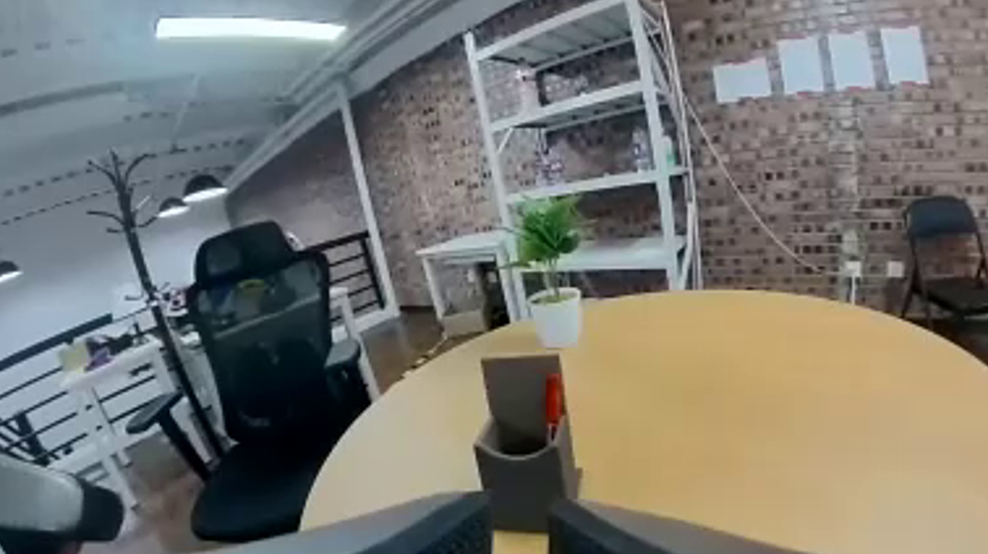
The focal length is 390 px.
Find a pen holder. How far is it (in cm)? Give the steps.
Location: (526, 471)
Edge pixels: (508, 358), (539, 531)
Size in the image = √((539 − 508)² + (531 − 358)²) = 176 px
True size ≈ 16.8 cm
Depth = focal length × true size ÷ size in the image = 390 × 16.8 ÷ 176 = 37.2 cm
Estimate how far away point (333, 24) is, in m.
2.038
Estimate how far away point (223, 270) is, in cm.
109.6
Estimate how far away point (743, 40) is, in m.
1.715
